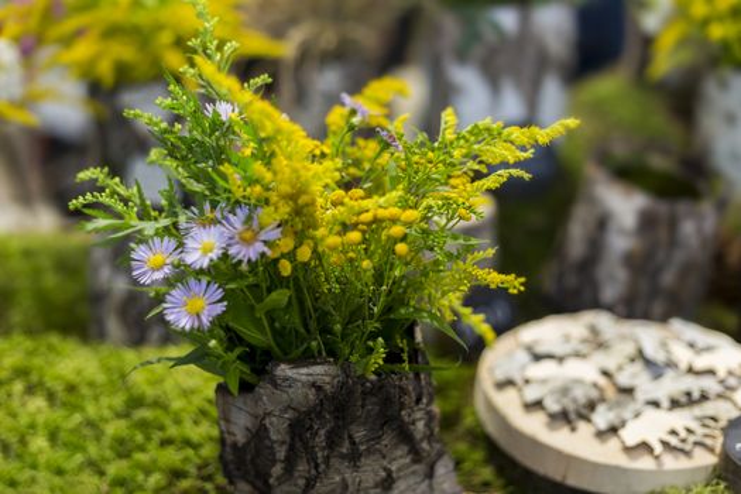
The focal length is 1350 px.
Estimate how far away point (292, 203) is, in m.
0.68
